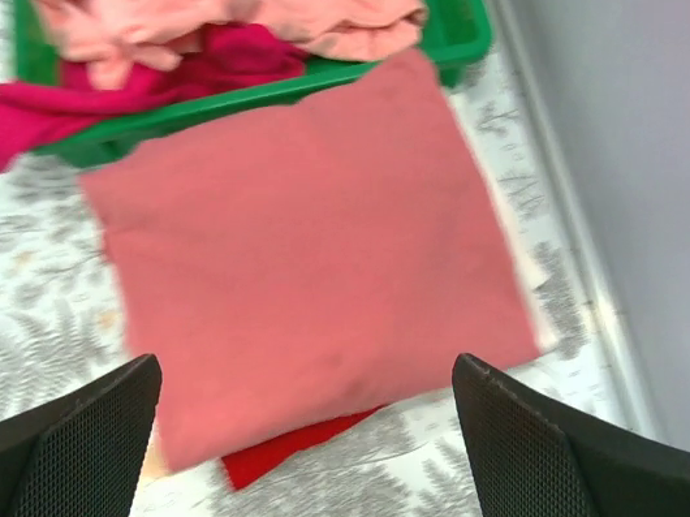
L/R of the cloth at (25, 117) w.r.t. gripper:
Left
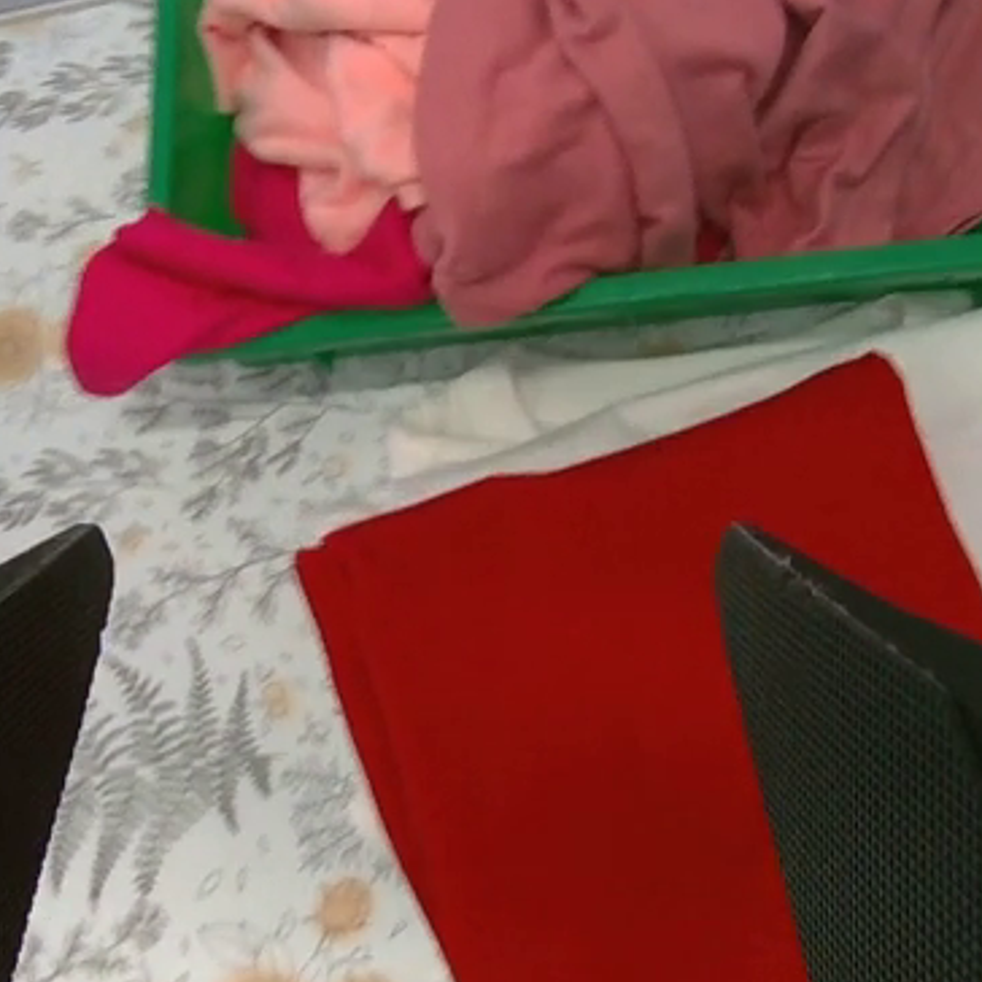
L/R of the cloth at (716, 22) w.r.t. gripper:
Right
